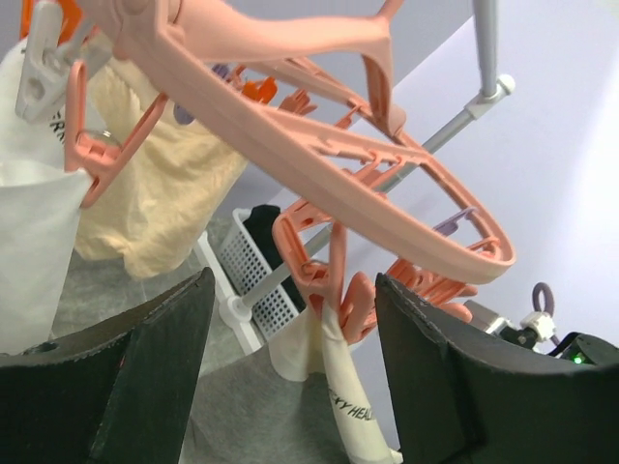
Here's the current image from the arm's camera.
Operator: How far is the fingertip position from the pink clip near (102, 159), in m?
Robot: around 0.087 meters
